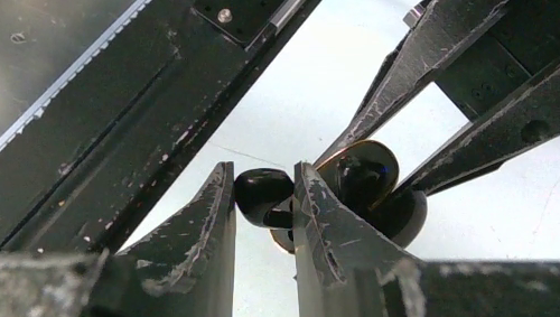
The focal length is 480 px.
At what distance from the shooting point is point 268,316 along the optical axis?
0.267 feet

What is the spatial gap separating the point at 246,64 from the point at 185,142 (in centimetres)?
10.0

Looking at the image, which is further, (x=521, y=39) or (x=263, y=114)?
(x=263, y=114)

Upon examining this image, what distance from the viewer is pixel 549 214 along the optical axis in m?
0.483

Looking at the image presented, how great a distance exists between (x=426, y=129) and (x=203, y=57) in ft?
0.769

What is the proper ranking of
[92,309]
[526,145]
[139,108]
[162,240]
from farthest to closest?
1. [139,108]
2. [526,145]
3. [162,240]
4. [92,309]

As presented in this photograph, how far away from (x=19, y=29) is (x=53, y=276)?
0.497 m

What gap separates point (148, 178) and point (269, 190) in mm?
339

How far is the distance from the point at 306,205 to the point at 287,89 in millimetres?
378

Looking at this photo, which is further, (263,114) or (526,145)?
(263,114)

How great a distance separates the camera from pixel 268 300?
80 millimetres

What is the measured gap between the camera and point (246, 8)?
1.584 feet

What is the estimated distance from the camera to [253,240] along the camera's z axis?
8.9 centimetres

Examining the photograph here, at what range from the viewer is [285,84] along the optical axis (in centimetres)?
48.0

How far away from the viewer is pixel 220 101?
467 millimetres

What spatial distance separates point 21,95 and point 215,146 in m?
0.186

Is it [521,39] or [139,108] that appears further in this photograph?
[139,108]

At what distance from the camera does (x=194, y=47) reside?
472mm

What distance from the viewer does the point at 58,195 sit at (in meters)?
0.421

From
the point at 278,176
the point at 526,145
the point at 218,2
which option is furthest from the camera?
the point at 218,2

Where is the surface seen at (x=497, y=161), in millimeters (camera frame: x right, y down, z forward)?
(78, 1, 175)

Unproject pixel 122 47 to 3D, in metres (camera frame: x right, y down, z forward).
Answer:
(-0.154, -0.108, 0.460)

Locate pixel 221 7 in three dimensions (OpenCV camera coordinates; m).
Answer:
(-0.060, -0.154, 0.479)
